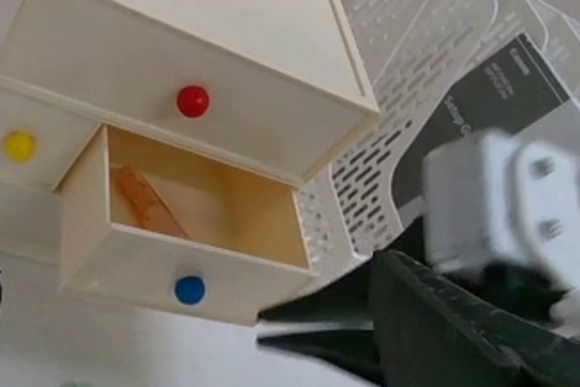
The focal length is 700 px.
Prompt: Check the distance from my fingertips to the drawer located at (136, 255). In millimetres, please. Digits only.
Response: 259

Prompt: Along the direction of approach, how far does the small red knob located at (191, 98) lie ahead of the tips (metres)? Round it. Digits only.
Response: 0.21

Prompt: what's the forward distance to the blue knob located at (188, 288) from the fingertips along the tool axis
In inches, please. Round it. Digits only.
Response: 6

